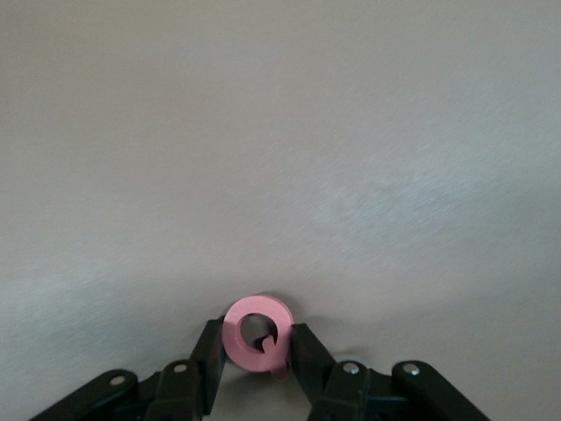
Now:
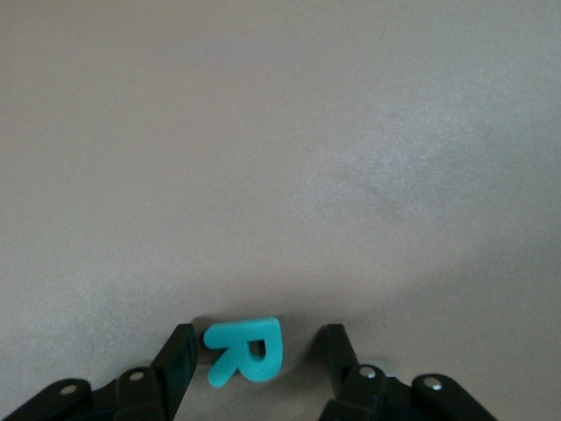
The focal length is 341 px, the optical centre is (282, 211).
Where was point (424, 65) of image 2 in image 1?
[416, 253]
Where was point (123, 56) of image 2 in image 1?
[116, 191]
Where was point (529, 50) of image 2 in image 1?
[520, 255]
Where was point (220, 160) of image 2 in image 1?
[196, 320]
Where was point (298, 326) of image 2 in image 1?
out of view
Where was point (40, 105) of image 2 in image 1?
[22, 229]
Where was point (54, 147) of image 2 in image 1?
[28, 277]
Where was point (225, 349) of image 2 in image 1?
out of view
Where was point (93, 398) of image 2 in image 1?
on the gripper
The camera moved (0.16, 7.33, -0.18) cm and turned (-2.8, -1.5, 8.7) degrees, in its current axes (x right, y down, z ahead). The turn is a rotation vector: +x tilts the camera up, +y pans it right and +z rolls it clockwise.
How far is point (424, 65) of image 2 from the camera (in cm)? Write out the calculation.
In image 1: (416, 253)
Lens distortion: small
With the camera's turn undone = (416, 253) rotated by (2.8, 1.5, -8.7) degrees = (430, 215)
Disparity in y = 215 - 65 = 150 px
Pixels from centre = 215 - 211 = 4 px
Depth = (focal length * move down - pixels from centre * move ahead) / disparity = (341 * 7.33 - 4 * (-0.18)) / 150 = (2499.53 - (-0.72)) / 150 = 2500.25 / 150 = 16.7 cm
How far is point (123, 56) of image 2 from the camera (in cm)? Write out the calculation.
In image 1: (116, 191)
Lens distortion: small
With the camera's turn undone = (116, 191) rotated by (2.8, 1.5, -8.7) degrees = (124, 199)
Disparity in y = 199 - 56 = 143 px
Pixels from centre = 199 - 211 = -12 px
Depth = (focal length * move down - pixels from centre * move ahead) / disparity = (341 * 7.33 - (-12) * (-0.18)) / 143 = (2499.53 - 2.16) / 143 = 2497.37 / 143 = 17.5 cm
